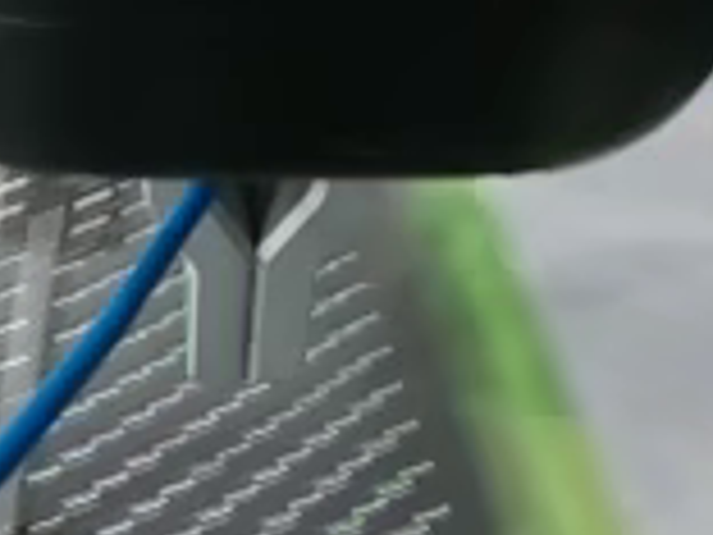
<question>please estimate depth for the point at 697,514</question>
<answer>474mm, roughly.</answer>
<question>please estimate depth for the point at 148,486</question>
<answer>404mm, roughly.</answer>
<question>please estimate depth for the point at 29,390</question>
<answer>425mm, roughly.</answer>
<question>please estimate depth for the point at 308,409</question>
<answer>460mm, roughly.</answer>
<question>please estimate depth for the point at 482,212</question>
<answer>611mm, roughly.</answer>
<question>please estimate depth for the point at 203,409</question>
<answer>444mm, roughly.</answer>
